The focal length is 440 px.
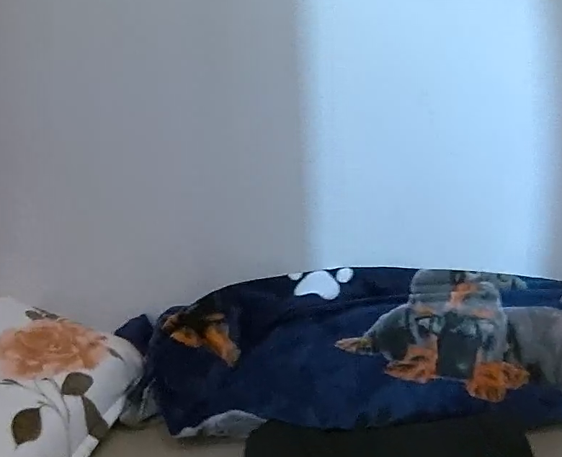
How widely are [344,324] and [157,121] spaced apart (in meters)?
0.393

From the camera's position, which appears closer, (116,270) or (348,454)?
(348,454)

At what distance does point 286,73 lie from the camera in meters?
0.594

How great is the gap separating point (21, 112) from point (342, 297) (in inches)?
23.84

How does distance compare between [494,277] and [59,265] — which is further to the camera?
[59,265]

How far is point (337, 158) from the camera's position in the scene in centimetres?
60.7

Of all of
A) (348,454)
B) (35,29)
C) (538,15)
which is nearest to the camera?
(348,454)

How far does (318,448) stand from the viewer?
0.422m

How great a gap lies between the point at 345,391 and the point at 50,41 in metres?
0.697

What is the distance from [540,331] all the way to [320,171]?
0.359 m

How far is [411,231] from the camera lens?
611 millimetres

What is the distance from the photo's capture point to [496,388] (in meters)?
0.451

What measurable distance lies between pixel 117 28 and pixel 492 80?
0.549m

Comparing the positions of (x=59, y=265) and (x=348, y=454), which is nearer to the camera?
(x=348, y=454)

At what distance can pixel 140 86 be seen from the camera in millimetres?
619

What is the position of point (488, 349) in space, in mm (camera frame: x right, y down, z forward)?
(250, 135, 474)

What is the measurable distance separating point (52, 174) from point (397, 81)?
0.540 metres

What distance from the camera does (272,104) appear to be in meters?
0.604

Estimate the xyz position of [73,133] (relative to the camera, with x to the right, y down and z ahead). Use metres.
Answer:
(-0.325, -0.166, 0.643)

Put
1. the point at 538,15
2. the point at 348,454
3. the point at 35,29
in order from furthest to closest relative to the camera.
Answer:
1. the point at 35,29
2. the point at 538,15
3. the point at 348,454

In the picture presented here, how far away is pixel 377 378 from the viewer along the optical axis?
0.471 meters

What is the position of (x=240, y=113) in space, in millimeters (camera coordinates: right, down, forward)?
(-57, -165, 612)

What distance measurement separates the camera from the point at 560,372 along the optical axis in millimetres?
441
